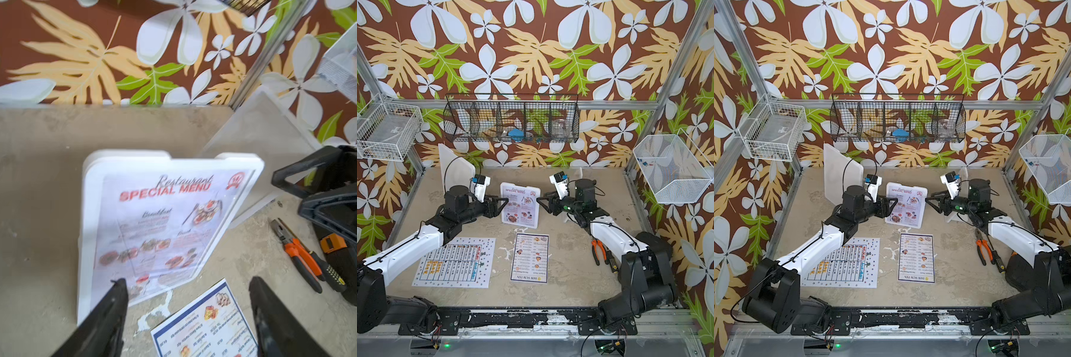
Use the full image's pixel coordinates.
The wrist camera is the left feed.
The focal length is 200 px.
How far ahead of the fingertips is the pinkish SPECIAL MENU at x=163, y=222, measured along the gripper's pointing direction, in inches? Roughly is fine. 3 inches along the approach axis.
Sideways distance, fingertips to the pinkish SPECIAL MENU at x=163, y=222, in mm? Just about 26 millimeters to the left.
